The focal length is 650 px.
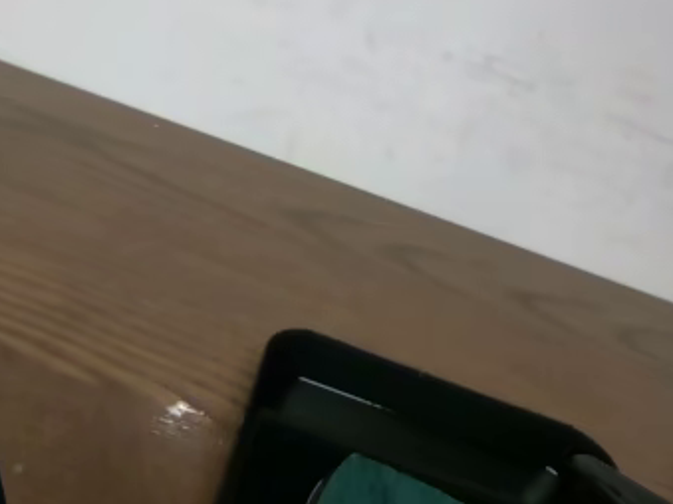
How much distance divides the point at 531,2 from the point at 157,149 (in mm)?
333

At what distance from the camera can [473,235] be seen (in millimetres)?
626

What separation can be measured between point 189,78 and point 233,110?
0.049m

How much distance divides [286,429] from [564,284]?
1.231 feet

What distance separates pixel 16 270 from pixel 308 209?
0.259 meters

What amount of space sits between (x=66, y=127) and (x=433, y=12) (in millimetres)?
323

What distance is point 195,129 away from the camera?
615 millimetres

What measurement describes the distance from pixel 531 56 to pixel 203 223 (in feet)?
1.014

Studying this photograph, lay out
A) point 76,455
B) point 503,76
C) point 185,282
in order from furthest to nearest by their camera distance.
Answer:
point 503,76
point 185,282
point 76,455

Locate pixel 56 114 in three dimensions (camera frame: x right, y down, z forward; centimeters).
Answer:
(-24.4, -12.1, 54.4)

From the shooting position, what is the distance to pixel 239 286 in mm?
426

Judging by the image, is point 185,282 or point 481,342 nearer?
point 185,282

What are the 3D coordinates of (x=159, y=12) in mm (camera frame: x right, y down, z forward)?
(-158, -214, 567)

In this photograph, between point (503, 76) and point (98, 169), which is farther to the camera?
point (503, 76)

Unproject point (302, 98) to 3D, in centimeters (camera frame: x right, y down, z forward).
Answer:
(-3.2, -14.0, 59.2)

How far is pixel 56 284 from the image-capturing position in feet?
1.189

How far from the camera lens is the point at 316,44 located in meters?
0.569

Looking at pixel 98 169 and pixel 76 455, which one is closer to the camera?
pixel 76 455

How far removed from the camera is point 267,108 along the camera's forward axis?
599 mm

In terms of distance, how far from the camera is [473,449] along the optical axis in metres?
0.347

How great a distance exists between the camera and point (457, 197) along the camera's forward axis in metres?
0.625

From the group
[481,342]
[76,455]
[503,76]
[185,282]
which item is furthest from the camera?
[503,76]

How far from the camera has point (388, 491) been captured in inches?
11.00
